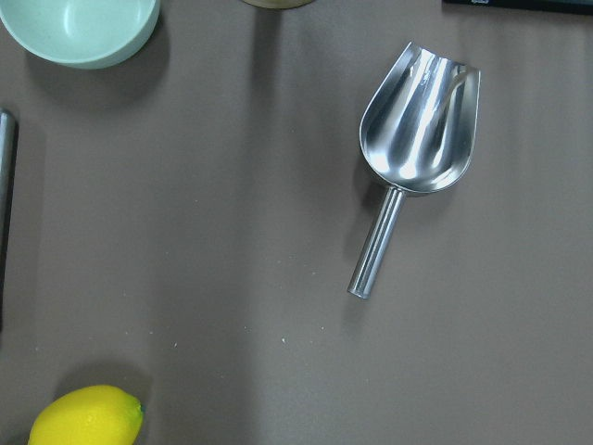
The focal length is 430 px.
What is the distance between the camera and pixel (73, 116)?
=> 40.0 centimeters.
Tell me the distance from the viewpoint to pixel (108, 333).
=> 38.9 centimeters.
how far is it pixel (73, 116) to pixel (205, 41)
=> 14.2 centimeters.
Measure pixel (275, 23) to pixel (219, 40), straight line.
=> 5.6 centimeters.
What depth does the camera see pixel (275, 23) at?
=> 40.7 centimeters.
